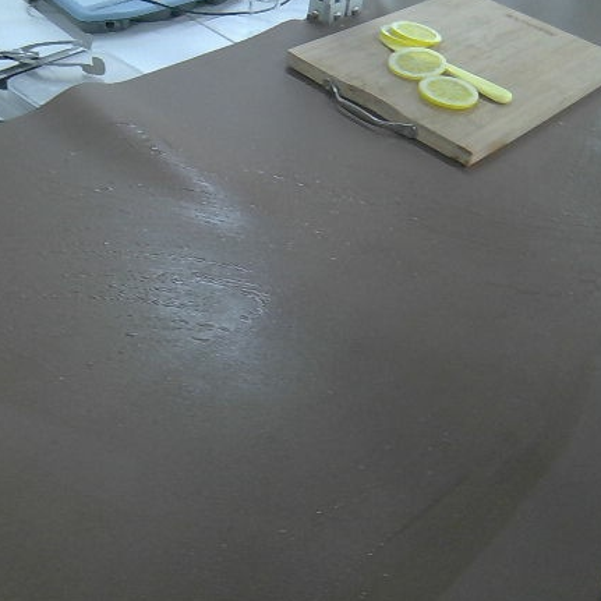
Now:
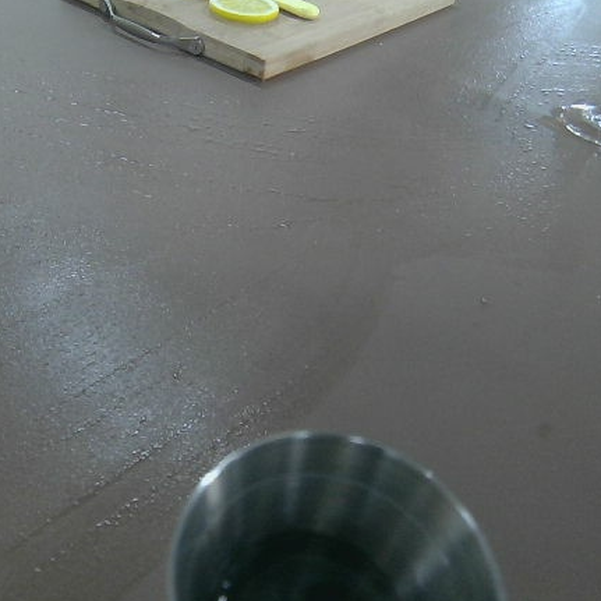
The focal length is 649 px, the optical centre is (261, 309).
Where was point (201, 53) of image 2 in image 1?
[414, 137]
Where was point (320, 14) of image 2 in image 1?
[512, 98]
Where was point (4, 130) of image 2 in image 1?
[277, 215]
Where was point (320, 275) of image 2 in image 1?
[533, 363]
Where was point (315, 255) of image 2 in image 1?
[528, 345]
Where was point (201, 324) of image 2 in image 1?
[452, 400]
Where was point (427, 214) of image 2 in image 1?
out of view
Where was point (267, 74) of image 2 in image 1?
[471, 162]
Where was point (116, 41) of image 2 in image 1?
[340, 120]
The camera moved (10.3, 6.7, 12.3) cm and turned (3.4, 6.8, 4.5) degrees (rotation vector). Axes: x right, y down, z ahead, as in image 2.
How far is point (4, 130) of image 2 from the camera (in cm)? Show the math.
Same point in image 1: (277, 215)
Lens distortion: small
Without the rotation = (277, 215) rotated by (-3.4, -6.8, -4.5) degrees = (194, 256)
Shift in x = 194 - 4 = 190 px
Pixels from centre = 194 - 261 = -67 px
Depth = (focal length * move right - pixels from centre * move ahead) / shift = (649 * 10.3 - (-67) * 12.3) / 190 = (6684.7 - (-824.1)) / 190 = 7508.8 / 190 = 39.5 cm
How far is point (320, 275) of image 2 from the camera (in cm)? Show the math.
Same point in image 1: (533, 363)
Lens distortion: small
Without the rotation = (533, 363) rotated by (-3.4, -6.8, -4.5) degrees = (452, 381)
Shift in x = 452 - 320 = 132 px
Pixels from centre = 452 - 261 = 191 px
Depth = (focal length * move right - pixels from centre * move ahead) / shift = (649 * 10.3 - 191 * 12.3) / 132 = (6684.7 - 2349.3) / 132 = 4335.4 / 132 = 32.8 cm
